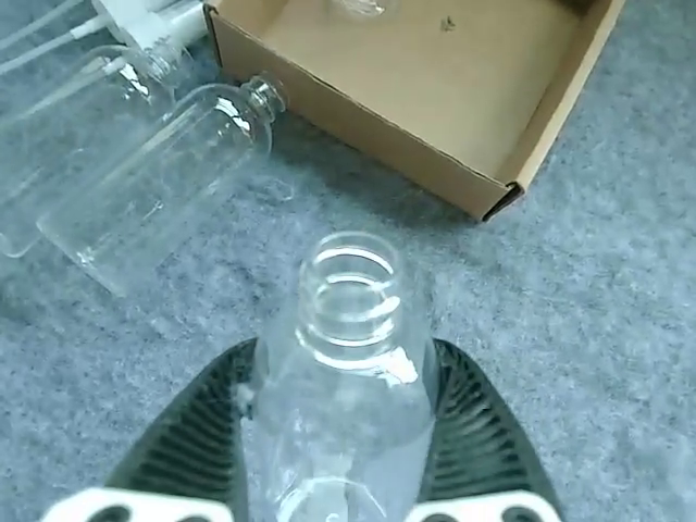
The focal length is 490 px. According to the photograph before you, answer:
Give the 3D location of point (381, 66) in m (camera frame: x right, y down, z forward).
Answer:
(0.011, -0.099, 0.249)

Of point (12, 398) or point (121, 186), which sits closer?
point (12, 398)

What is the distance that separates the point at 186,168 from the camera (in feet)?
0.732

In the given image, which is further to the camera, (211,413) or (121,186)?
(121,186)

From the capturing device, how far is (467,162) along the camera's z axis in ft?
0.785

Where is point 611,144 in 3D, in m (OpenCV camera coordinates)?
(0.130, -0.061, 0.255)

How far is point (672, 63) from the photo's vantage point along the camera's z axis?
276 millimetres

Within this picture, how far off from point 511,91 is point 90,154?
0.673 feet

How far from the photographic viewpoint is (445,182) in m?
0.214

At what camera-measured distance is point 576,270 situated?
232mm

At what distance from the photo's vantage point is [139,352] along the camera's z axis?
199 millimetres

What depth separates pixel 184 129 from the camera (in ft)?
0.749

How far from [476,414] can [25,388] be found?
0.180m

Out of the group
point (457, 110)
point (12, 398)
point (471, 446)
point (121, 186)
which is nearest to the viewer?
point (471, 446)

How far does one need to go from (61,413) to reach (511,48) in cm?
27.0

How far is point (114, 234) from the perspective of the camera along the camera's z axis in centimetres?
21.1

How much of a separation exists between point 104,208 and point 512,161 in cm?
18.2
